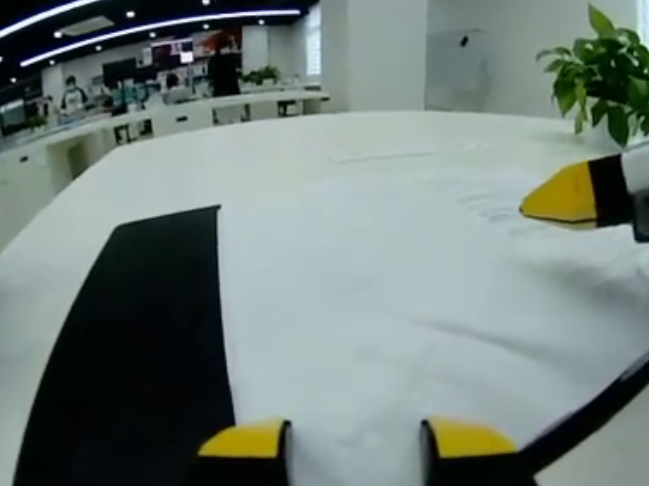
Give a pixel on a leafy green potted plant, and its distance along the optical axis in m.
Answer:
[613, 88], 0.571 m

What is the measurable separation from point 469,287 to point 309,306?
87 mm

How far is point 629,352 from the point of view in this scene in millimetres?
120

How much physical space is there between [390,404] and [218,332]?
0.311ft

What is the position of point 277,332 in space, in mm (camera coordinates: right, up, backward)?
(-23, -43, -169)

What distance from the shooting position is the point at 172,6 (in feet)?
16.299

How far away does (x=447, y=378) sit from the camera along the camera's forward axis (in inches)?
5.18

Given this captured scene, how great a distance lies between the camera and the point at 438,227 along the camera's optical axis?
0.255m

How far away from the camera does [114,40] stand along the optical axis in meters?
5.138

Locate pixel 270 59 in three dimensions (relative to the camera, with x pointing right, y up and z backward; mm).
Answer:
(-1095, 3528, -6271)

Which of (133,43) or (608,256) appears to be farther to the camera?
(133,43)

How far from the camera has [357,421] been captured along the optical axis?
119mm

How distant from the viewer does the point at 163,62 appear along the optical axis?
4141 millimetres

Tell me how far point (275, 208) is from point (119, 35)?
720.7 centimetres

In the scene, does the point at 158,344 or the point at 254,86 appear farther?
the point at 254,86

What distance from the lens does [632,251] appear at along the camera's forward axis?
20.2cm

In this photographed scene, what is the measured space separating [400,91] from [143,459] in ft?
10.116

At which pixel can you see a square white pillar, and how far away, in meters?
(369, 2), 2.367 meters

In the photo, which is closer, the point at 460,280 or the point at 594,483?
the point at 594,483
